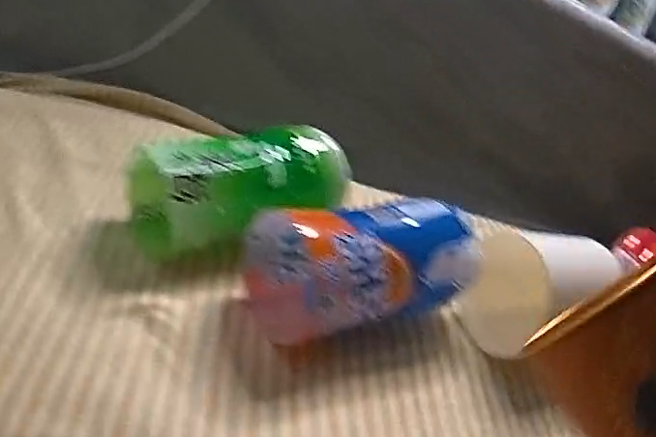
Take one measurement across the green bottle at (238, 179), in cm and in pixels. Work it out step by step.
Physical size ≈ 12.4 cm
Endpoints: (131, 209), (342, 151)
Size in pixels = sqrt((342 - 131)^2 + (209 - 151)^2) = 219 px
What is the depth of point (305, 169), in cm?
32.4
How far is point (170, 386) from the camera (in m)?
0.254
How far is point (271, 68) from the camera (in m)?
0.462
